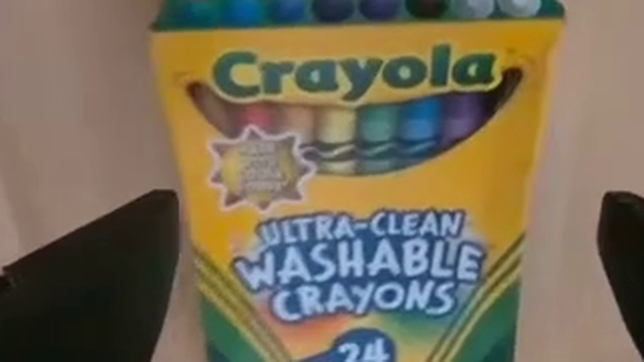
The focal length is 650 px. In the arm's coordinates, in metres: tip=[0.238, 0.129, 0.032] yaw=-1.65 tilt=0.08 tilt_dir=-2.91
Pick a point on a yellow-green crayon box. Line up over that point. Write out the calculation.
Yellow-green crayon box: at (351, 141)
Spot straight below the gripper: (397, 202)
Error right in the image ≈ -0.008 m
Error up in the image ≈ 0.012 m
Image right, in the arm's axes = (cos(yaw), sin(yaw)) = (cos(-1.65), sin(-1.65)) = (-0.079, -0.997)
Image up, in the arm's axes = (-sin(yaw), cos(yaw)) = (0.997, -0.079)
Move = error right · image right + error up · image up = -0.008 · (-0.079, -0.997) + 0.012 · (0.997, -0.079) = (0.013, 0.007) m
Goal = tip + move = (0.238, 0.129) + (0.013, 0.007) = (0.251, 0.136) m
Length of the move = √(0.013² + 0.007²) = 0.015 m
Lined up already (within 0.02 m)? 0.015 < 0.02, so yes
